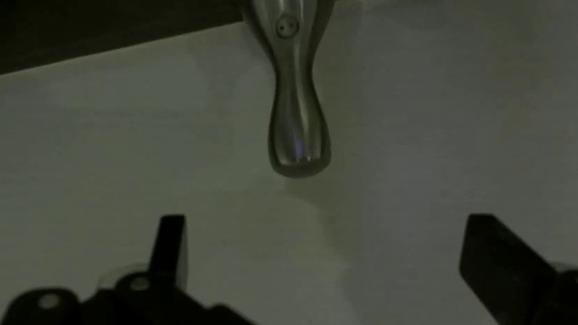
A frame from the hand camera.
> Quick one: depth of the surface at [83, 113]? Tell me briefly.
From the viewpoint of this photo, the surface at [83, 113] is 39 centimeters away.
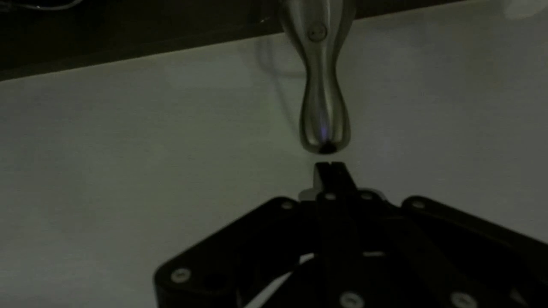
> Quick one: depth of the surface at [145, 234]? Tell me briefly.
From the viewpoint of this photo, the surface at [145, 234] is 33 centimeters away.
